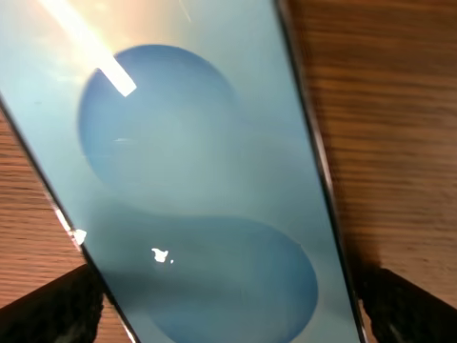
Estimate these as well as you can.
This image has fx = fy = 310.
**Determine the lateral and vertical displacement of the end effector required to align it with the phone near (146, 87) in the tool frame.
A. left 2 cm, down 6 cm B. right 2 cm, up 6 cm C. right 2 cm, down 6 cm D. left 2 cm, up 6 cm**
D

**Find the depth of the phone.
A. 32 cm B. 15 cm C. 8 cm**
C

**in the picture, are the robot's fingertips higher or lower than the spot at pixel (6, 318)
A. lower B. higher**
B

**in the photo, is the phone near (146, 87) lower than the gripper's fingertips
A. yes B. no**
B

